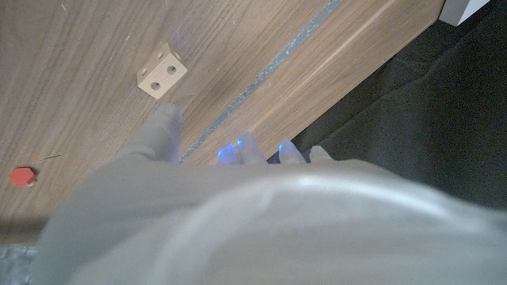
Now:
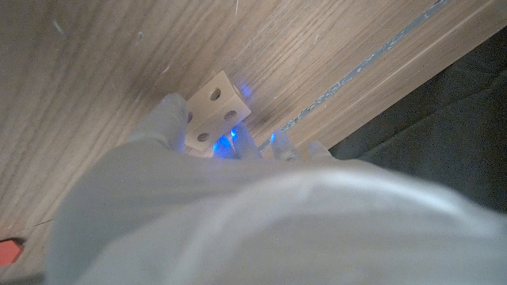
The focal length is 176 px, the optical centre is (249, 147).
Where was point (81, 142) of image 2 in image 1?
[77, 87]
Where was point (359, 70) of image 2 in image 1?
[288, 52]
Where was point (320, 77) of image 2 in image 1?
[252, 55]
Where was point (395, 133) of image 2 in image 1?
[351, 117]
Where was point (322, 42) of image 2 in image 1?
[241, 26]
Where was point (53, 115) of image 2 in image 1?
[60, 62]
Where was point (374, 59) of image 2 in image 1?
[298, 44]
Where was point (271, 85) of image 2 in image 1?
[210, 58]
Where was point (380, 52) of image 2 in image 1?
[301, 38]
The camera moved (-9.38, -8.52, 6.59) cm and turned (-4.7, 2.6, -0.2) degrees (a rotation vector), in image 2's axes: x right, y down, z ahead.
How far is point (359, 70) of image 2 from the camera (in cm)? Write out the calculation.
Match in image 1: (288, 52)
Lens distortion: small, but non-square pixels can throw off triangulation
Depth ≈ 24.0 cm
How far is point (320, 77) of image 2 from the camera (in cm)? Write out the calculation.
Match in image 1: (252, 55)
Lens distortion: small, but non-square pixels can throw off triangulation
Depth ≈ 21.4 cm
